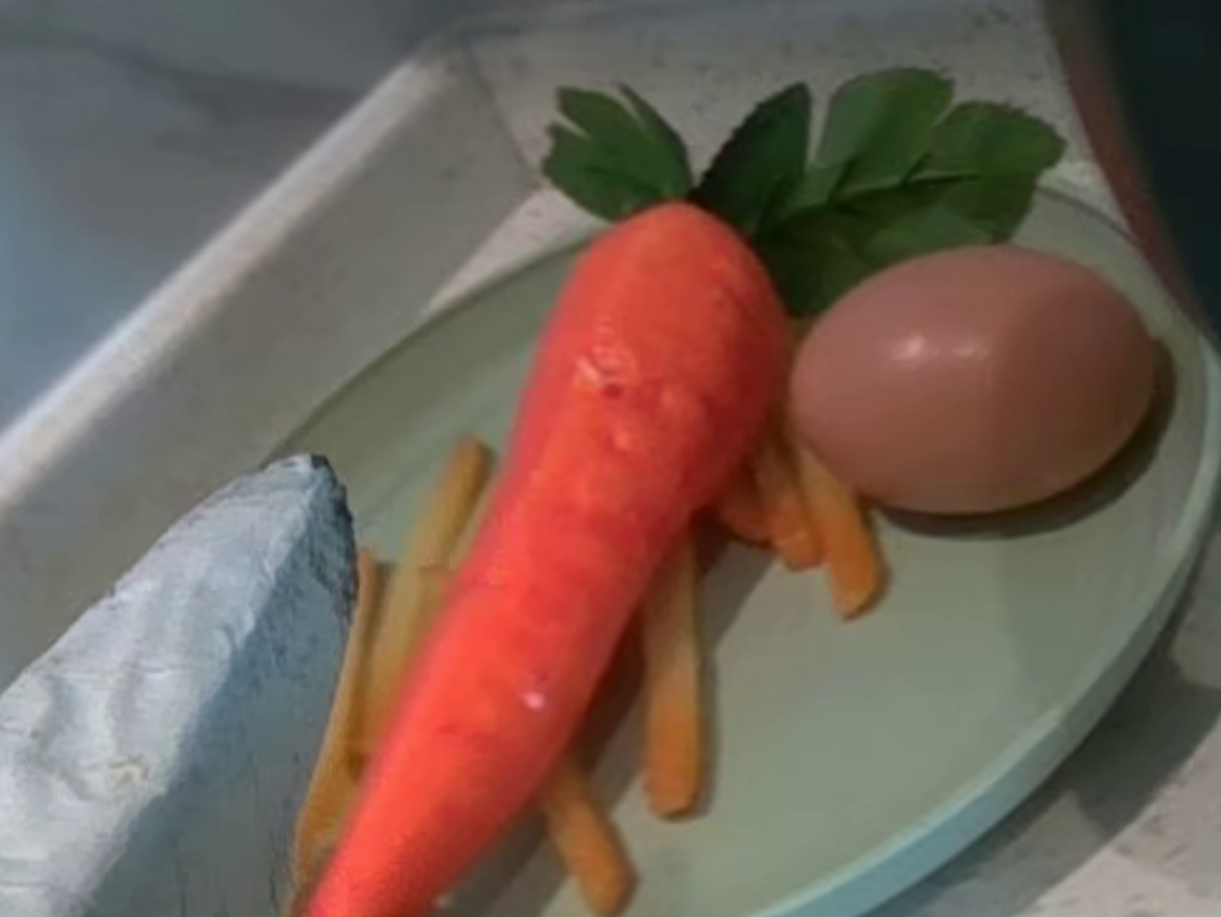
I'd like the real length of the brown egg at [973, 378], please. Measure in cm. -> 6.3 centimeters
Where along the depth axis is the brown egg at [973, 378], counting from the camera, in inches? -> 10.4 inches
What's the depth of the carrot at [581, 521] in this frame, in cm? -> 26.5 centimeters
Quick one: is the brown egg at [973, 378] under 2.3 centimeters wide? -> no
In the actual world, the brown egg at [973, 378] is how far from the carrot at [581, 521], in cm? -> 6.8 centimeters
